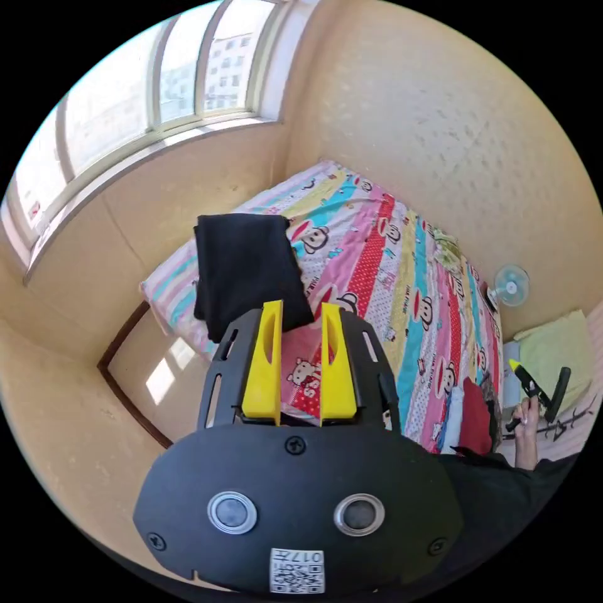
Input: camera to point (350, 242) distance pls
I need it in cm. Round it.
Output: Roughly 81 centimeters.
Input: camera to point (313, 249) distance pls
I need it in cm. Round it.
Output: Roughly 74 centimeters.
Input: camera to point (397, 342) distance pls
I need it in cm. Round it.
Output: Roughly 65 centimeters.
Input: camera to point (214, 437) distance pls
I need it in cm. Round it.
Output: Roughly 5 centimeters.
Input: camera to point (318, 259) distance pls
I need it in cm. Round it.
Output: Roughly 73 centimeters.
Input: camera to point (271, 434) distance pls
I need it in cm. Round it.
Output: Roughly 5 centimeters.
